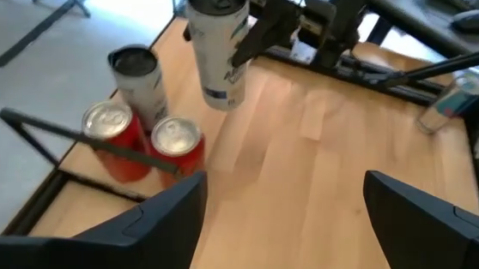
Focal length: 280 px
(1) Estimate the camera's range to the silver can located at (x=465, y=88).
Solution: 506mm
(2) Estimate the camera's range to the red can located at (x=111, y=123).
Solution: 315mm
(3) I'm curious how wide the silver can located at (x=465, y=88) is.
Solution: 55mm
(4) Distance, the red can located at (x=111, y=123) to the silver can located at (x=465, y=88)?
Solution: 587mm
